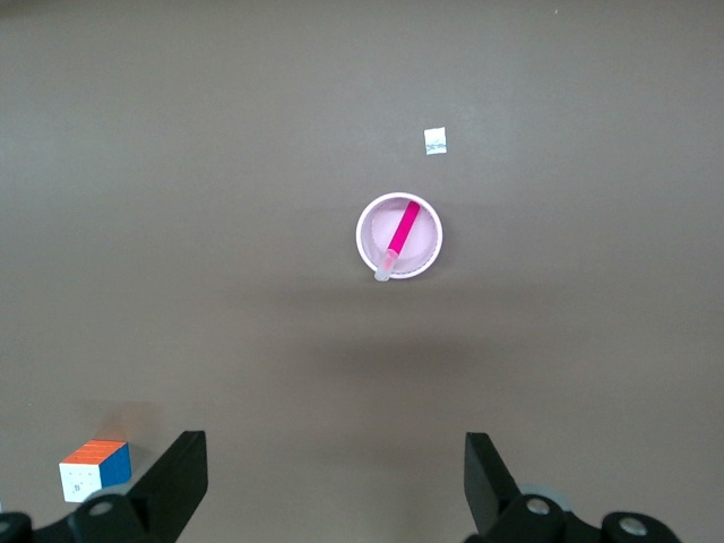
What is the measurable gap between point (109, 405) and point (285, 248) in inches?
14.57

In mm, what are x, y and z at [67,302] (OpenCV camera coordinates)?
(-431, 38, 628)

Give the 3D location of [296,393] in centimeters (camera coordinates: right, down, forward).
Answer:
(-9.6, 16.3, 61.2)

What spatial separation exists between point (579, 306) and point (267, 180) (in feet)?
1.394

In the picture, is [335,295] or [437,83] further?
[335,295]

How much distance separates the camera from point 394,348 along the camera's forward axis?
1.916 feet

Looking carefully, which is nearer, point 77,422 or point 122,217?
point 122,217

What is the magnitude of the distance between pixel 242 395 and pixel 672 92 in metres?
0.657

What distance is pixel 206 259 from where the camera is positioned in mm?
592

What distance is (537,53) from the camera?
0.499 meters

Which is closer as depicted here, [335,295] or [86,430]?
[335,295]

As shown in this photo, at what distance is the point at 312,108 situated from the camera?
0.540m

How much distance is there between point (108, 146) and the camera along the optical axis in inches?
22.78

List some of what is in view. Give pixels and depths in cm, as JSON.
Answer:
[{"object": "small colour cube", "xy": [96, 468], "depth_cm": 60.3}]

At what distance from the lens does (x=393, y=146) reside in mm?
537

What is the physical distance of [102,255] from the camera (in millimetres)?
608

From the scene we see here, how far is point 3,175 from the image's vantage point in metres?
0.603

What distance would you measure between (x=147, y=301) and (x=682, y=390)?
2.356 ft
